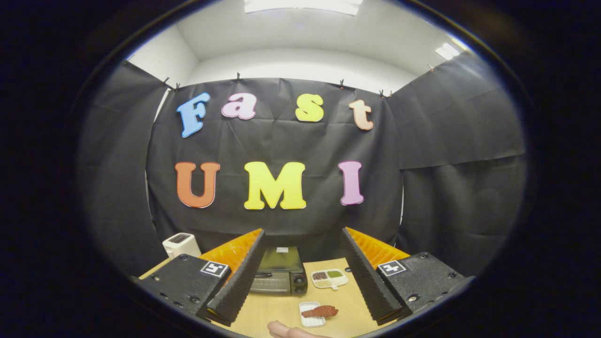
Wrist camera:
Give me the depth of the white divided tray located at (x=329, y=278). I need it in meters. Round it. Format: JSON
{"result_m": 0.51}

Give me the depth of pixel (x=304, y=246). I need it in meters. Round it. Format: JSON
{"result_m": 0.77}

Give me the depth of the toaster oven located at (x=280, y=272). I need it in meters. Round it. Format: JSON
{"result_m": 0.38}

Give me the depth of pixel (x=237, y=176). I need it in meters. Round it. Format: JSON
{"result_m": 0.78}

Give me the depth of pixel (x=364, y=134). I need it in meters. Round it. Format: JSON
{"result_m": 0.93}

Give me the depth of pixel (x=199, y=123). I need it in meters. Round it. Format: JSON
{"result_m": 0.75}

